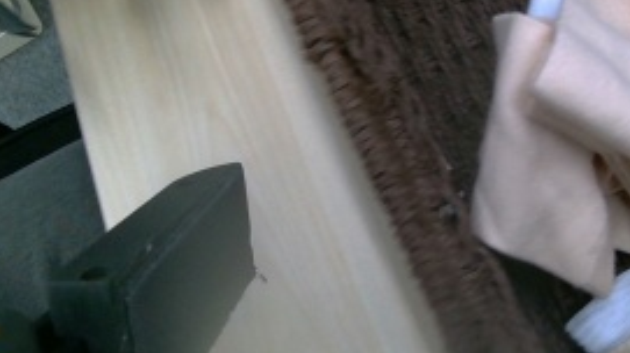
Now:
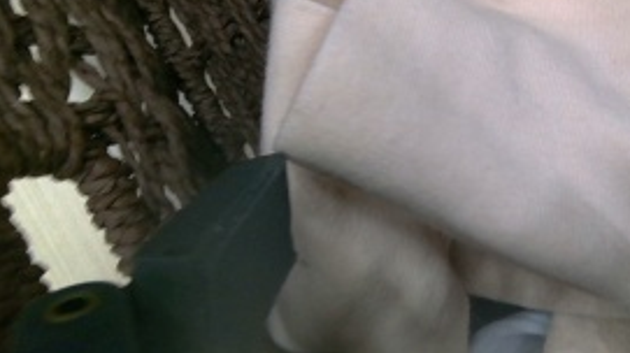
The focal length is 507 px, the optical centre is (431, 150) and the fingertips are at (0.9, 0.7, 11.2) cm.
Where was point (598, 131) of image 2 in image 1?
out of view
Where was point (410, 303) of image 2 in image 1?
[580, 225]
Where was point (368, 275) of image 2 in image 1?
[554, 201]
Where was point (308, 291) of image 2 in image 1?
[514, 204]
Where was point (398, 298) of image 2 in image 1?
[573, 221]
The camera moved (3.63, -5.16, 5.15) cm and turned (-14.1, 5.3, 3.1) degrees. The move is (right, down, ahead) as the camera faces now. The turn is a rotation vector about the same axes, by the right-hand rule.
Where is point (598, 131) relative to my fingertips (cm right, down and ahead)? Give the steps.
In image 1: out of view, so can't triangulate
Depth: about 11.0 cm
Right of the camera = (x - centre x) * depth / focal length = (598 - 431) * 11.0 / 507 = 3.6 cm
Down from the camera = (y - centre y) * depth / focal length = (131 - 150) * 11.0 / 507 = -0.4 cm
From the fingertips = (right, down, depth) - fingertips = (3.6, -0.4, 11.0) - (0.9, 0.7, 11.2) = (2.7, -1.1, -0.2) cm
Would closing now pinch that exact spot? maybe
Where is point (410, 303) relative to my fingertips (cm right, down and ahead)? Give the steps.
In image 1: (580, 225)
Lens distortion: small
Corrected for the turn = (580, 225) rotated by (14.1, -5.3, -3.1) degrees = (530, 93)
Parallax in y = 93 - 303 = -210 px
Pixels from centre = 93 - 150 = -57 px
Depth = (focal length * move down - pixels from centre * move ahead) / parallax = (507 * (-5.16) - (-57) * 5.15) / (-210) = (-2616.12 - (-293.55)) / (-210) = -2322.57 / (-210) = 11.1 cm
Right of the camera = (x - centre x) * depth / focal length = (410 - 431) * 11.1 / 507 = -0.5 cm
Down from the camera = (y - centre y) * depth / focal length = (303 - 150) * 11.1 / 507 = 3.3 cm
From the fingertips = (right, down, depth) - fingertips = (-0.5, 3.3, 11.1) - (0.9, 0.7, 11.2) = (-1.4, 2.6, -0.1) cm
Would closing now pinch that exact spot? no
